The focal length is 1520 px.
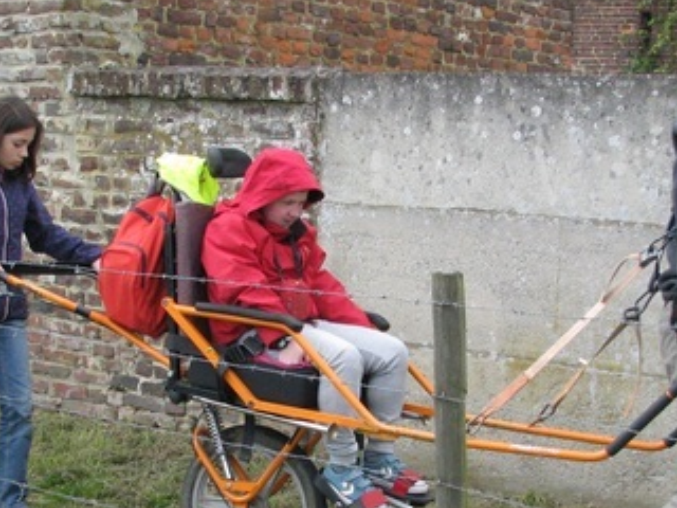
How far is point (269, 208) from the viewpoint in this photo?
5.70m

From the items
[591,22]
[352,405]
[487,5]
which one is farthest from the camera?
[591,22]

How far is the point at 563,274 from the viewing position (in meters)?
7.04

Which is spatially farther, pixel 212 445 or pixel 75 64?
pixel 75 64

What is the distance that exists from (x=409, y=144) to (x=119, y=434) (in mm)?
2341

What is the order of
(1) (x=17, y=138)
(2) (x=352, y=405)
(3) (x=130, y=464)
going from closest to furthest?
(2) (x=352, y=405) < (1) (x=17, y=138) < (3) (x=130, y=464)

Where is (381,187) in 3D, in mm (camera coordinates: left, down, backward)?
(-218, -335, -7640)

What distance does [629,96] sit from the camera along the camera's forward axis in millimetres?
6806

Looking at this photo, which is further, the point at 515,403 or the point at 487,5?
the point at 487,5

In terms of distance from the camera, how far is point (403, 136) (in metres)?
7.55

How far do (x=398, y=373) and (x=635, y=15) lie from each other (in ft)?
64.2

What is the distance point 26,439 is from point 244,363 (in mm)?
1425

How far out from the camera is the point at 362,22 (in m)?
11.1

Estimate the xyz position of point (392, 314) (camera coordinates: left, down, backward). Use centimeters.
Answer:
(-27, 31, -768)

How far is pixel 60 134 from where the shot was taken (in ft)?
28.9

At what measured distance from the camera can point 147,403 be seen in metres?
8.50

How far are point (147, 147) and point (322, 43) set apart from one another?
2.58 m

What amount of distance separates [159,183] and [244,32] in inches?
161

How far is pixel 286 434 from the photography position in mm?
5944

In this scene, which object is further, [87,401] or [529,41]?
[529,41]

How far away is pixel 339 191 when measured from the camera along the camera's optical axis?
306 inches

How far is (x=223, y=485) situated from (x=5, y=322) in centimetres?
131

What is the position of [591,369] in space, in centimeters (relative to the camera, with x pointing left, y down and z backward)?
(-116, 53, -697)
